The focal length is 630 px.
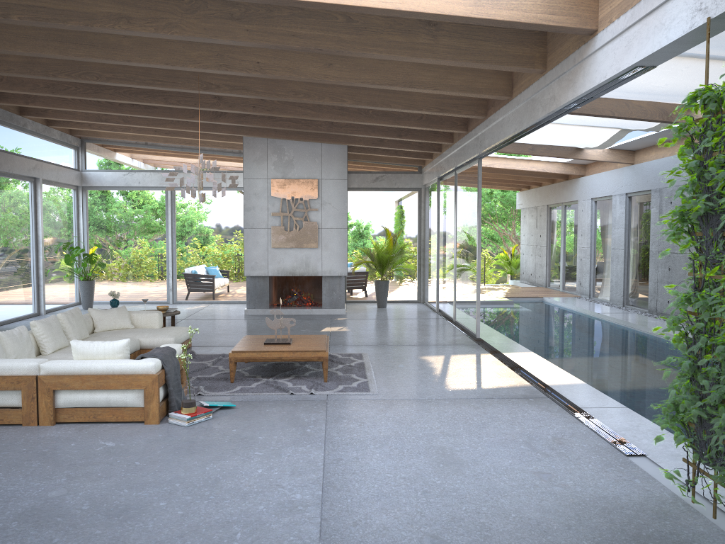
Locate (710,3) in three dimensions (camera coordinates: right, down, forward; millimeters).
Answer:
(1884, -1451, 3399)

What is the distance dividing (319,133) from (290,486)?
8.72 m

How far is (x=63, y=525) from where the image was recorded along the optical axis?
339cm

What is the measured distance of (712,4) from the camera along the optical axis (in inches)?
133

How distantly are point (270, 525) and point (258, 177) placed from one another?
9.60 meters

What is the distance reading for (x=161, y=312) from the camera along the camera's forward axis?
879 cm

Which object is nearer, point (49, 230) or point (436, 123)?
point (436, 123)

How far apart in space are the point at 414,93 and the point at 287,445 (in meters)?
5.25

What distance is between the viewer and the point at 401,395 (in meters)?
6.17

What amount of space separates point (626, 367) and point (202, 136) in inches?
355

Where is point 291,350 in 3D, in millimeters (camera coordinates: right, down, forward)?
(-755, 837, 6659)

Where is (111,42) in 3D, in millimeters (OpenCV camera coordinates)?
(-2763, -2530, 6913)

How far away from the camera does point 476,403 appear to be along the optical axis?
5.88 m

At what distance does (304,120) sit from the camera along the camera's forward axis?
10522 mm

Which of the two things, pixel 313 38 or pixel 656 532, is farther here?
pixel 313 38

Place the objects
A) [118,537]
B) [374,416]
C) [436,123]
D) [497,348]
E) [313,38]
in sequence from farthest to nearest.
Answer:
1. [436,123]
2. [497,348]
3. [313,38]
4. [374,416]
5. [118,537]

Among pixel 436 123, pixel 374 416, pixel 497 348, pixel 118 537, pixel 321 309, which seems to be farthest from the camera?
pixel 321 309

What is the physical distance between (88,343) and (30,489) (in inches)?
66.2

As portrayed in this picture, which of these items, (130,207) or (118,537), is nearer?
(118,537)

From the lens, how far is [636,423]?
5252mm

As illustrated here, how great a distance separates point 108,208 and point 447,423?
11.5 meters

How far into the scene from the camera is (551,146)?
13330mm

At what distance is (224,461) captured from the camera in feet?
14.3
